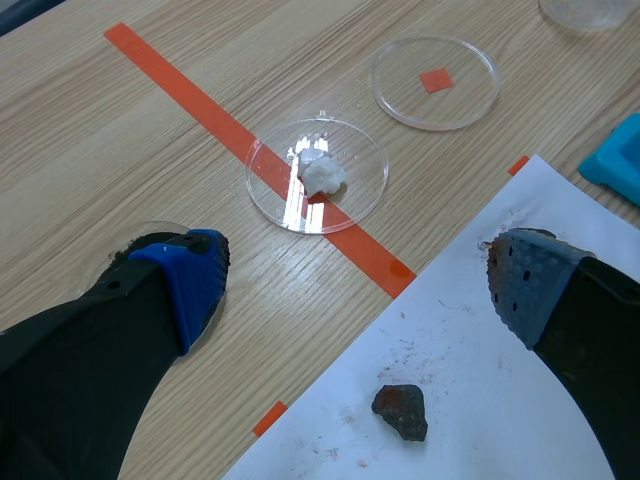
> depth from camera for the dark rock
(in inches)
7.2
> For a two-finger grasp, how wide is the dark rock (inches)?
0.9
